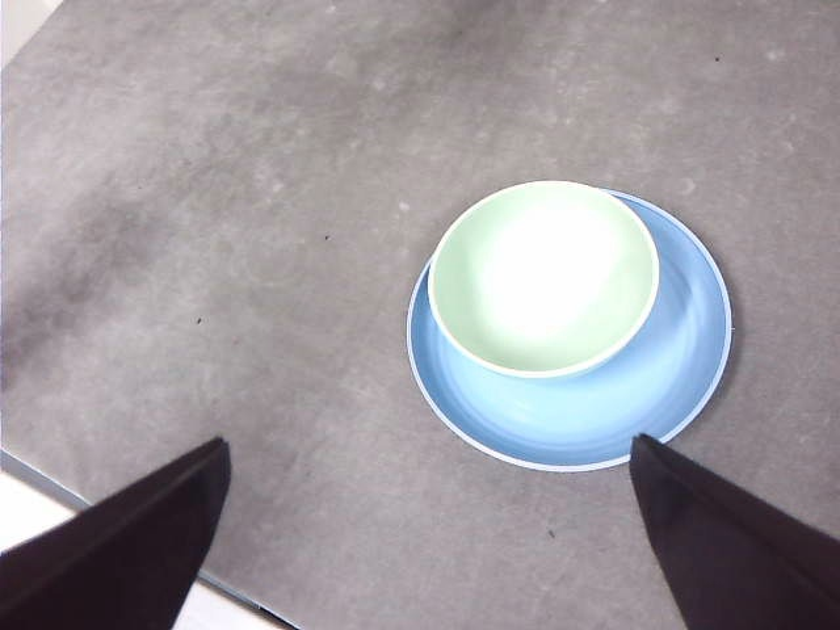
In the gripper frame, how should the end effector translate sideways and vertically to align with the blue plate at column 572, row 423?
8.8 cm right, 12.4 cm down.

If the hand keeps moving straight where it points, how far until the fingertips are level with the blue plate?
21.2 cm.

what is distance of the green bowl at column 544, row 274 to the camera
42.2 cm.

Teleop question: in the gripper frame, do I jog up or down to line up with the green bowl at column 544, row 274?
Down.

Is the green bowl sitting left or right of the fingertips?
Right.

